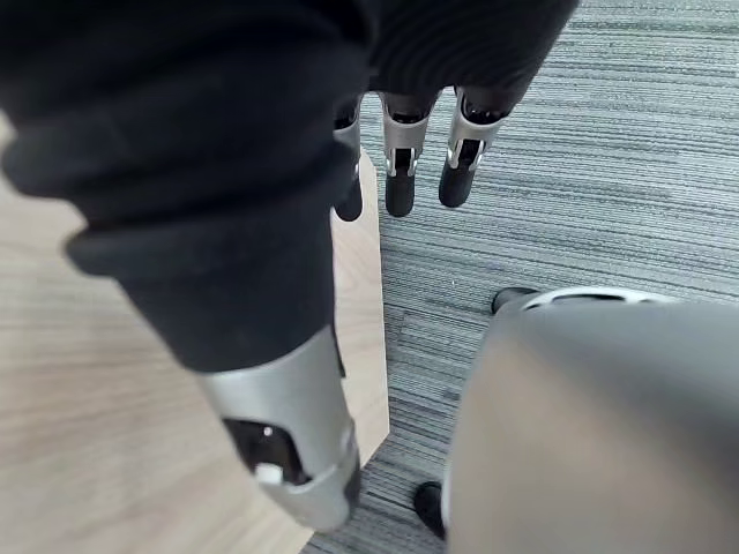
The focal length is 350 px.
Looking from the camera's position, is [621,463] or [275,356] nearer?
[275,356]

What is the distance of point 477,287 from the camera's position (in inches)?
23.28

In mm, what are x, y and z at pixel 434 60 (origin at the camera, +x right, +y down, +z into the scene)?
(15, -44, 67)

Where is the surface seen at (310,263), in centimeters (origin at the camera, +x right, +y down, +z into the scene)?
(-0.8, -0.5, 6.0)

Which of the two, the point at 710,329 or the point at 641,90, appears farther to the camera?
the point at 641,90

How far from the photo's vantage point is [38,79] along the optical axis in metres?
0.039

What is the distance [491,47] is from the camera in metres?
0.066

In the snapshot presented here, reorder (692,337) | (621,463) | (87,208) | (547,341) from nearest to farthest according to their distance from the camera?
(87,208) → (621,463) → (692,337) → (547,341)

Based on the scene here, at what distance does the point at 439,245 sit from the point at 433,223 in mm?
42

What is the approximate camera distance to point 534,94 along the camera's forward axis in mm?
586

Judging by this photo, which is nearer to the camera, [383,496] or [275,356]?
[275,356]

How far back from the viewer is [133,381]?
145mm

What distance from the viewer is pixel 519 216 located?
581 mm

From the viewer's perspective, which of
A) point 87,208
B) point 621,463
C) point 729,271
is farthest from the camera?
point 729,271

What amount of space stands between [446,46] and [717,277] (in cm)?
65.6

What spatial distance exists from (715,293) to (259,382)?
0.681m

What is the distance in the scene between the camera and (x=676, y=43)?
0.525m

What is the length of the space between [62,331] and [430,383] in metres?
0.544

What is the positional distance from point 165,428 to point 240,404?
0.396ft

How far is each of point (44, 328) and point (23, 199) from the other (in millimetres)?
43

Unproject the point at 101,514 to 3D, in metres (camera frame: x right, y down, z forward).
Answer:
(-0.098, 0.085, 0.132)

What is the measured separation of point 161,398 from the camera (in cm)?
15.4

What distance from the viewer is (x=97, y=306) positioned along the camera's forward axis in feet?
0.435
